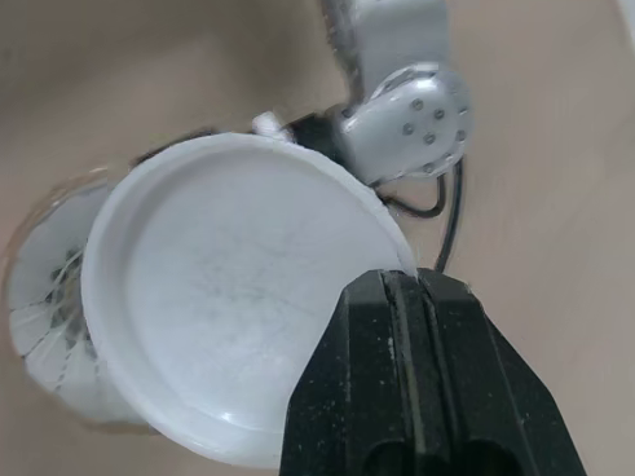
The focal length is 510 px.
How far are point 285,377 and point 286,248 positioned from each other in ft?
0.097

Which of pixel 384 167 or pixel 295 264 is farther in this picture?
pixel 384 167

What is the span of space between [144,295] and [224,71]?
0.198 m

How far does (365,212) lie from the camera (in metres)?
0.103

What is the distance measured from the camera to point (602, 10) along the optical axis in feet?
1.625

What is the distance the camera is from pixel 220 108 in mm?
283

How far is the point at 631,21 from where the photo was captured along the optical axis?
52.9 cm

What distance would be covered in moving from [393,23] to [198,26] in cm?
11.2

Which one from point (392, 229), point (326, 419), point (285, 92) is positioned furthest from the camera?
point (285, 92)

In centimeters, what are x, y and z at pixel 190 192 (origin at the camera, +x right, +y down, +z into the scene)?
(-2.6, -1.0, 10.8)

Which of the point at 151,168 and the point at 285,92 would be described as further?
the point at 285,92

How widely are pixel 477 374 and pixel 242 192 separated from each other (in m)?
0.063

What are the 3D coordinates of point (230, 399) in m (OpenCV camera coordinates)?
(-0.019, 0.036, 0.117)

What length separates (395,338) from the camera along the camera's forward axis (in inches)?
2.74

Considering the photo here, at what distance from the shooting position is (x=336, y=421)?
0.062 metres

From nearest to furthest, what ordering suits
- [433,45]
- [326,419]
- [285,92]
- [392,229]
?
[326,419] → [392,229] → [433,45] → [285,92]

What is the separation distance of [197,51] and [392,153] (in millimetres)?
122

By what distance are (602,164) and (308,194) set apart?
496 mm

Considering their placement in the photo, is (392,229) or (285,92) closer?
(392,229)

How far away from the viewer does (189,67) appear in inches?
10.77

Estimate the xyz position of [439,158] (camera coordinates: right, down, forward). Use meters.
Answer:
(0.059, -0.039, 0.243)

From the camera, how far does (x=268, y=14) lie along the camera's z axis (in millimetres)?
295

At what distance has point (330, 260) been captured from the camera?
109 millimetres
